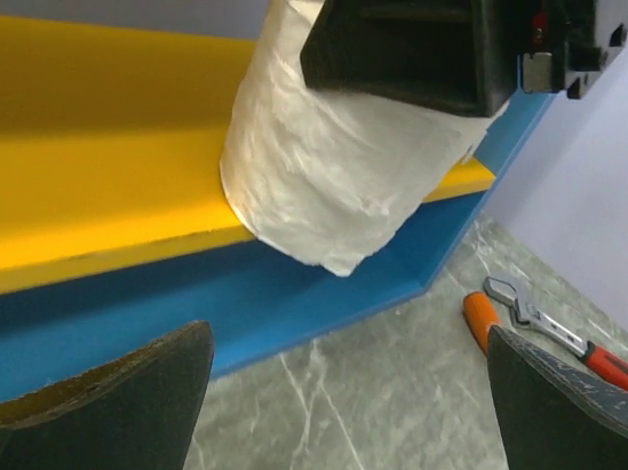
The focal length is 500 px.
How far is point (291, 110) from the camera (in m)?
0.183
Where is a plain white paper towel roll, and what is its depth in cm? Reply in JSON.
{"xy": [336, 159], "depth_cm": 18.9}
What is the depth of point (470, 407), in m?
0.404
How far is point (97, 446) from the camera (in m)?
0.086
